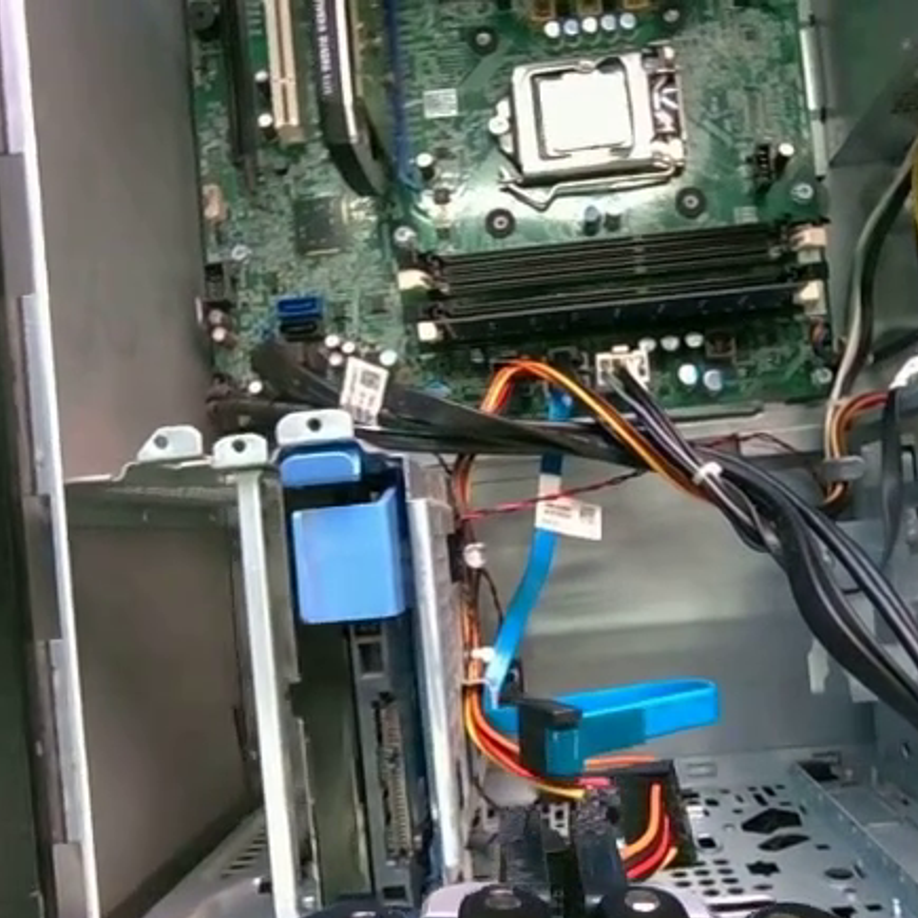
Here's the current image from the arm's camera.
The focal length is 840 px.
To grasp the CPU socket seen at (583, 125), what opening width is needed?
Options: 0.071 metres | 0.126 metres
0.071 metres

